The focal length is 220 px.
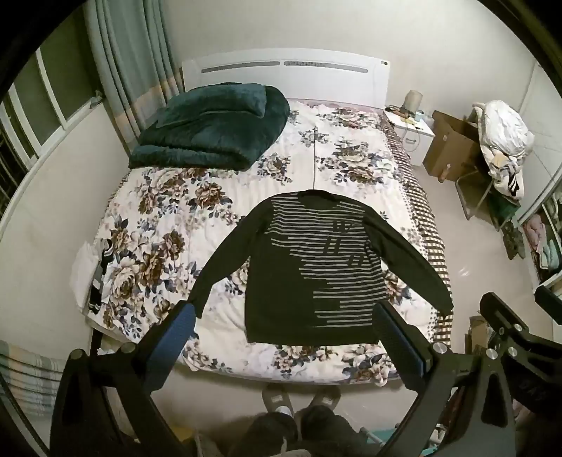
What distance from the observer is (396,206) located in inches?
34.88

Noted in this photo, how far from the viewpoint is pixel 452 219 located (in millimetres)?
1476

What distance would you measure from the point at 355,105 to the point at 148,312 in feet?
6.527

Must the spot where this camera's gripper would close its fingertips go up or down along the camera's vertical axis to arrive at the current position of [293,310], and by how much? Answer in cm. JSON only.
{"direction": "down", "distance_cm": 19.4}

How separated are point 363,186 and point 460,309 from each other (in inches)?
44.83

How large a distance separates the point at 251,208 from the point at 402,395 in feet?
4.179

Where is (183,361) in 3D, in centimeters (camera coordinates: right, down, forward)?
(-35.2, 43.4, 61.5)

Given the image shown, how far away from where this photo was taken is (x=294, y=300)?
0.684m

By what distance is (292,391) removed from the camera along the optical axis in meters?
0.883

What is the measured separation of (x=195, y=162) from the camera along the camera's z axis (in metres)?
1.014

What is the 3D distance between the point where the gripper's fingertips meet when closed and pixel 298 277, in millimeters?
603

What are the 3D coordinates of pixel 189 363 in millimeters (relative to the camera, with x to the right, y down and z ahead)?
(-321, 429, 607)

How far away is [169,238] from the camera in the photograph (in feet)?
2.665

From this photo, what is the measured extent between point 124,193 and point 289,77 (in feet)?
4.952

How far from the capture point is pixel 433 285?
671 millimetres

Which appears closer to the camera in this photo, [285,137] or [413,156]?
[285,137]

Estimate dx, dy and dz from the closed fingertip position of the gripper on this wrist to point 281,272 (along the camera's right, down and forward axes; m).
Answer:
(-0.006, 0.079, 0.604)

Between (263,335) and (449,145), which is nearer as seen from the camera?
(263,335)

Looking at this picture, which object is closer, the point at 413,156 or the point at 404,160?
the point at 404,160

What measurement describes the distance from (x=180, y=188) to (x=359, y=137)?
109.3cm

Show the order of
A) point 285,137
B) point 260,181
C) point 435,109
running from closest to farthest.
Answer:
point 260,181
point 285,137
point 435,109

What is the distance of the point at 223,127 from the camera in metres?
0.982

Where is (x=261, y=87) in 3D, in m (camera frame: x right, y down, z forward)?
(-0.147, -1.018, 1.196)

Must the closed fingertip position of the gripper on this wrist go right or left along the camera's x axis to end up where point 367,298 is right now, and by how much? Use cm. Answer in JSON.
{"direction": "right", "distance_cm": 28.5}

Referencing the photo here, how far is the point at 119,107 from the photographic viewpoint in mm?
920

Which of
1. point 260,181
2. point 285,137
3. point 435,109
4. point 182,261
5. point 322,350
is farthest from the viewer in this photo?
point 435,109

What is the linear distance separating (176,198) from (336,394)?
1233 millimetres
